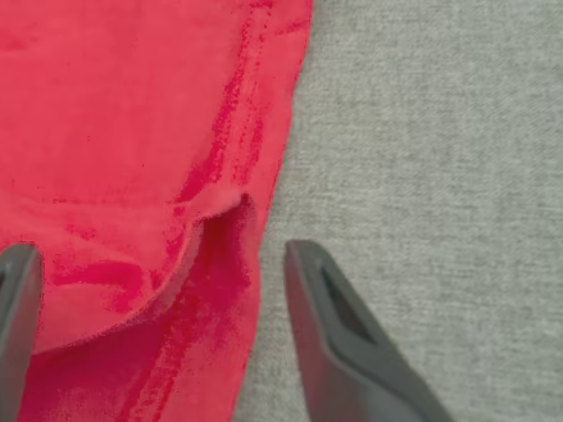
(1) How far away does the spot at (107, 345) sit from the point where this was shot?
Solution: The spot at (107, 345) sits 12.8 centimeters from the camera.
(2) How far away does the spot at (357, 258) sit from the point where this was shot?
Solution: The spot at (357, 258) sits 14.9 centimeters from the camera.
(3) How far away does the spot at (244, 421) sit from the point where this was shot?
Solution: The spot at (244, 421) sits 12.7 centimeters from the camera.
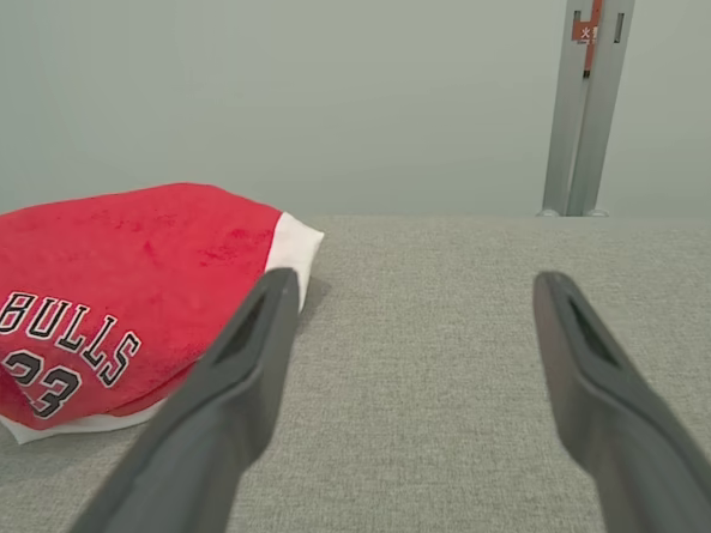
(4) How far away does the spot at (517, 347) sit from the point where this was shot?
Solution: The spot at (517, 347) sits 32.7 centimeters from the camera.
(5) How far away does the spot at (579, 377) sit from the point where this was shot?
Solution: The spot at (579, 377) sits 8.1 centimeters from the camera.
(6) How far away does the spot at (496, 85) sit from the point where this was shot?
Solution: The spot at (496, 85) sits 72.5 centimeters from the camera.
